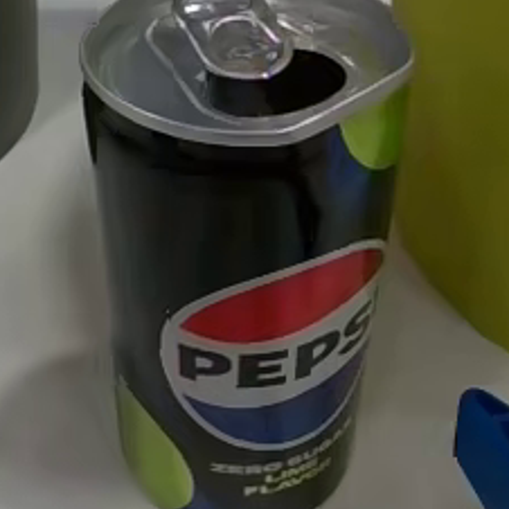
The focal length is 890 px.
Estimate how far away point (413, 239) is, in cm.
24.0
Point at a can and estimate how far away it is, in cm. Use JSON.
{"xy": [246, 260], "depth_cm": 13.5}
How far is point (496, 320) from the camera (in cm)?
21.6
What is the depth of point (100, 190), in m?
0.147
